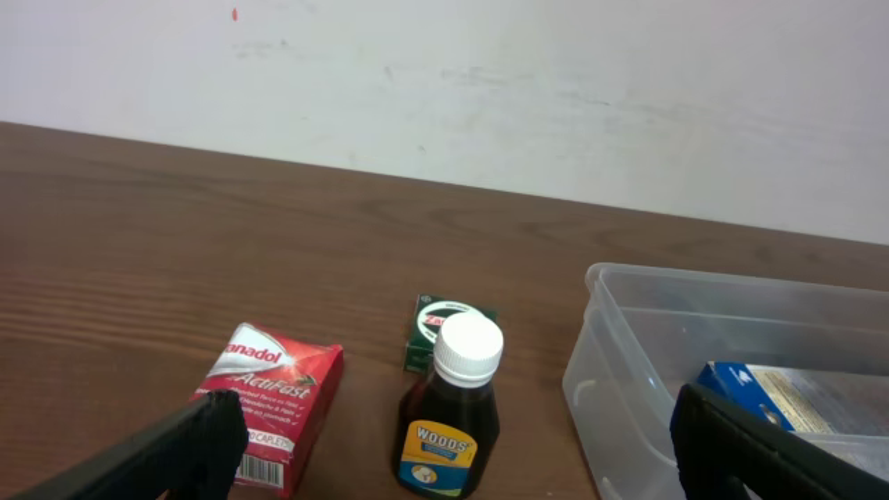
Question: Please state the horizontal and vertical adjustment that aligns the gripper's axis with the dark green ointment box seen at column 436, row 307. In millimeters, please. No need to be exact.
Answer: left by 9 millimeters, down by 118 millimeters

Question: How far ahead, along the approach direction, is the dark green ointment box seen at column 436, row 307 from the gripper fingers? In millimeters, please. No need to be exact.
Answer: 220 millimeters

